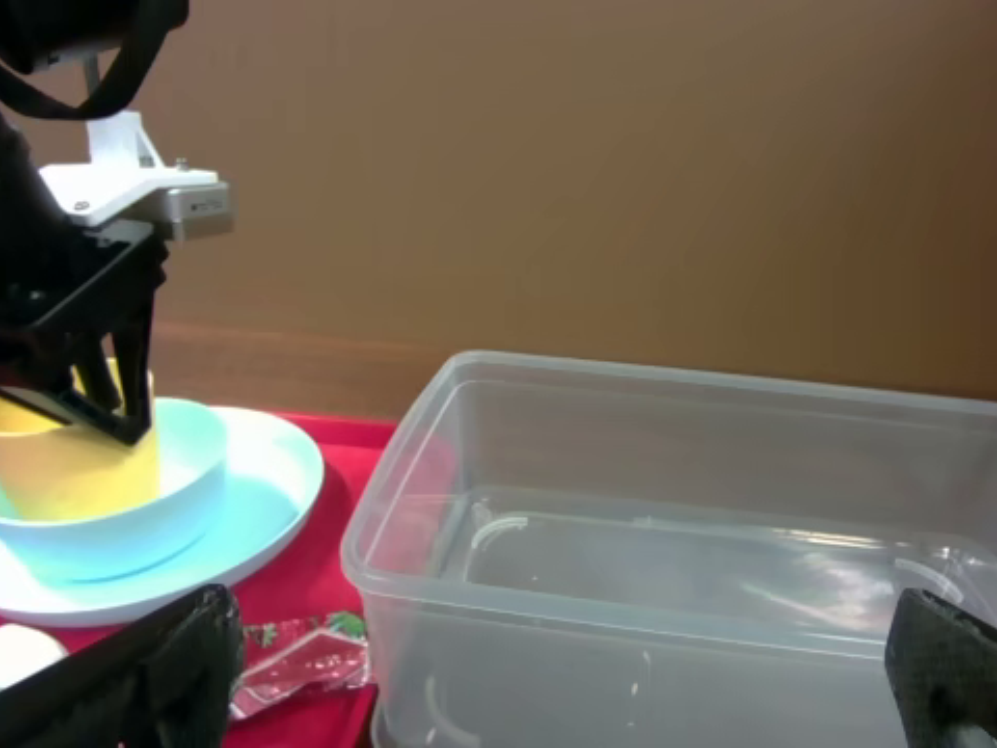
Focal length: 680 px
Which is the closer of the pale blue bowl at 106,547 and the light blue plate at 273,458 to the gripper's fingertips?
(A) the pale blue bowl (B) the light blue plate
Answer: (A)
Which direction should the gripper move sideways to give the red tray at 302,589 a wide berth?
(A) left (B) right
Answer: (B)
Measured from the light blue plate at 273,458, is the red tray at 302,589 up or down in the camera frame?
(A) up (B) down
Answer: (B)
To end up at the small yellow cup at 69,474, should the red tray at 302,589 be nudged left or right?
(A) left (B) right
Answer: (A)
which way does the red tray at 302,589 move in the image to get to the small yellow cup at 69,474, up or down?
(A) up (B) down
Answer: (A)
